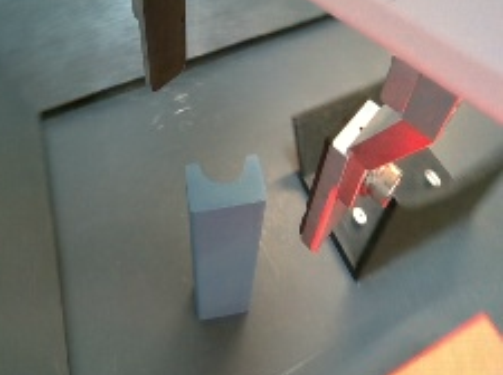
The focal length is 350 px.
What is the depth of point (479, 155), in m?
0.318
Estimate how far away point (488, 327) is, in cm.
19.5
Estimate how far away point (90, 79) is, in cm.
34.1
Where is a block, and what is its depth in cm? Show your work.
Location: (226, 219)
Edges: (190, 239), (259, 234)
Span in the image = √((259 − 190)² + (239 − 234)²) = 69 px
Real span ≈ 3.8 cm
Depth = focal length × real span / span in the image = 350 × 3.8 / 69 = 19.3 cm
